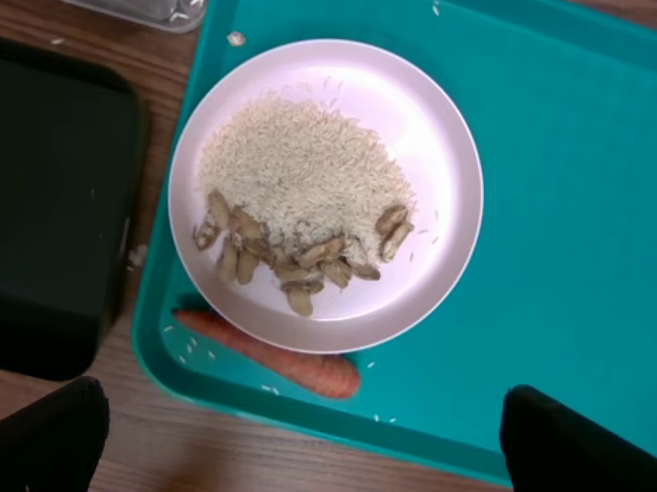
<question>Figure out the distance from the fingertips to the white plate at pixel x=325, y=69. Answer in cm.</question>
<answer>About 21.8 centimetres</answer>
<question>Camera distance of the teal tray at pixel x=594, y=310 in cm?</question>
<answer>About 30.6 centimetres</answer>
<question>Along the direction of approach, how far does the carrot lie ahead of the tips in cm?</question>
<answer>About 15.4 centimetres</answer>
<question>How far do the fingertips need to slide left or right to match up with the carrot in cm?</question>
<answer>1.3 centimetres right</answer>
